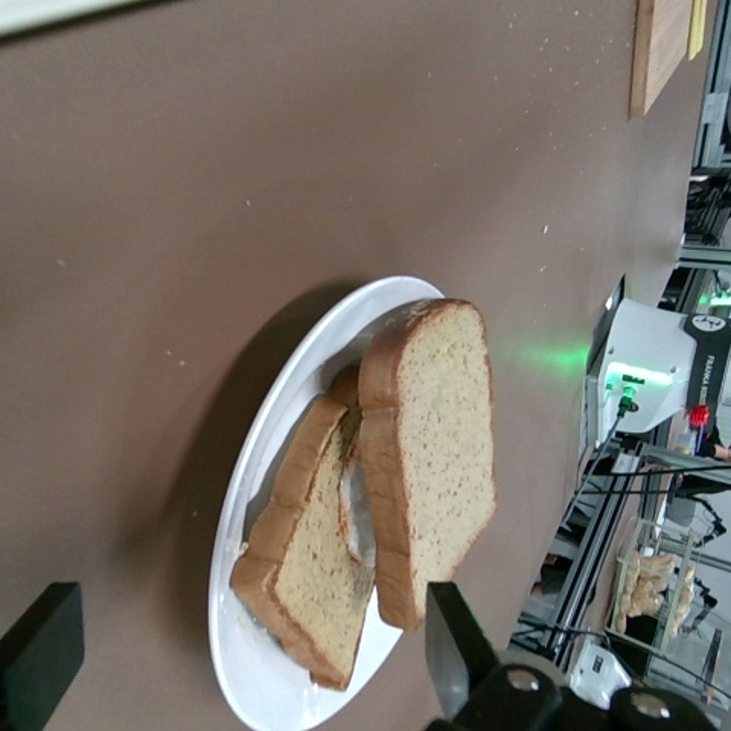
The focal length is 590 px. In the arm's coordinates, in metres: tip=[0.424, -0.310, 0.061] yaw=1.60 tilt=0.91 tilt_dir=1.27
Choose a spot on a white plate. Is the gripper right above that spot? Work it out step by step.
White plate: pixel (273, 693)
Where the gripper would land: (120, 517)
Offset right in the picture ≈ 0.049 m
Offset up in the picture ≈ -0.107 m
Picture right, in the arm's axes = (cos(yaw), sin(yaw)) = (cos(1.60), sin(1.60)) = (-0.029, 1.000)
Picture up, in the arm's axes = (-sin(yaw), cos(yaw)) = (-1.000, -0.029)
Move = offset right × picture right + offset up × picture up = 0.049 × (-0.029, 1.000) + (-0.107) × (-1.000, -0.029) = (0.106, 0.052) m
New position = tip + move = (0.424, -0.310) + (0.106, 0.052) = (0.530, -0.258) m
Length of the move = √(0.106² + 0.052²) = 0.118 m
Lined up (within 0.02 m)? 0.118 ≥ 0.02, so no
